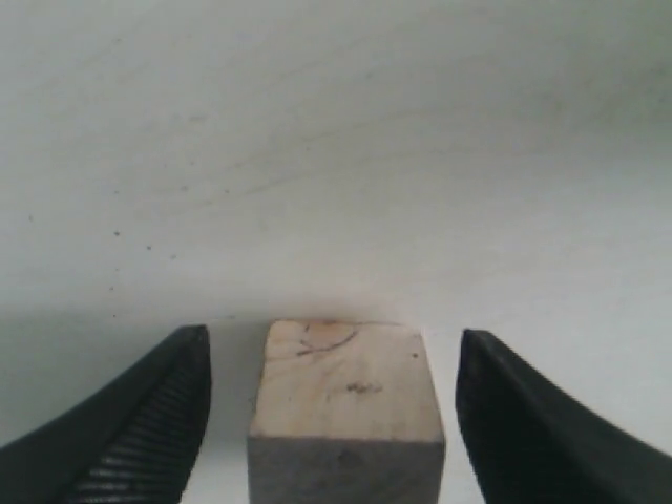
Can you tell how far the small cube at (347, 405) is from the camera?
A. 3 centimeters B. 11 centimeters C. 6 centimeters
B
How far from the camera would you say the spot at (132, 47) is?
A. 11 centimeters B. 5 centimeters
A
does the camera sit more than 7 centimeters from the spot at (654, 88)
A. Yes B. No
A
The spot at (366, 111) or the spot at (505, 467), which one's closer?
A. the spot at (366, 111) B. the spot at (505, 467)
B
